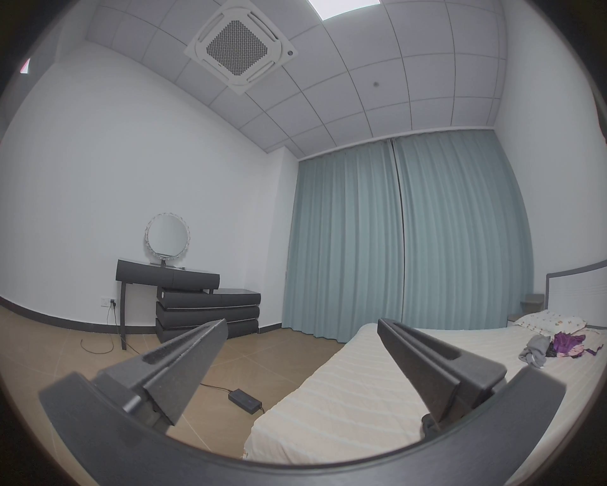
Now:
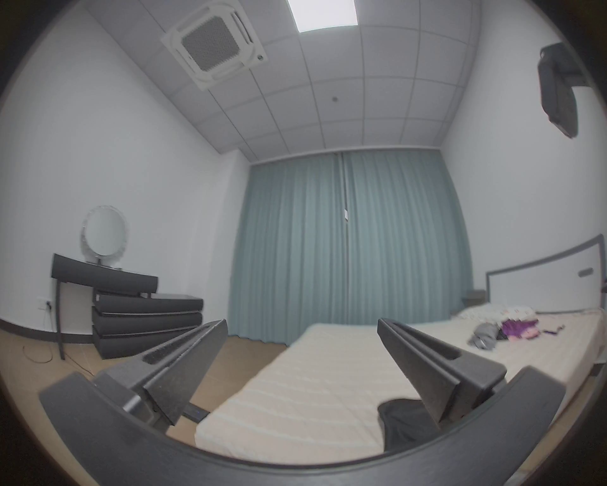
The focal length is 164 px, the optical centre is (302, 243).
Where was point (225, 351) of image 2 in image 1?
[279, 343]
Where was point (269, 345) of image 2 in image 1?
[320, 339]
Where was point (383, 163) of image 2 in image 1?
[436, 148]
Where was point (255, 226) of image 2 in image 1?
[308, 222]
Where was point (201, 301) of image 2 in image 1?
[259, 295]
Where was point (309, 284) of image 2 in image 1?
[363, 280]
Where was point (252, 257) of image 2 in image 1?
[306, 253]
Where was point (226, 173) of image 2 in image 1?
[275, 173]
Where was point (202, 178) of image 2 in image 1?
[253, 179]
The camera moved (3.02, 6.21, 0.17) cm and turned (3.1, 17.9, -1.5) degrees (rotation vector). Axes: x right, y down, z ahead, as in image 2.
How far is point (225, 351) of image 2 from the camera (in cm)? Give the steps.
Same point in image 1: (279, 343)
Lens distortion: too large to triangulate
Depth: about 147.9 cm
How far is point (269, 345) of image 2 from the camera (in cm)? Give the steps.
Same point in image 1: (320, 339)
Lens distortion: too large to triangulate
Depth: about 187.1 cm
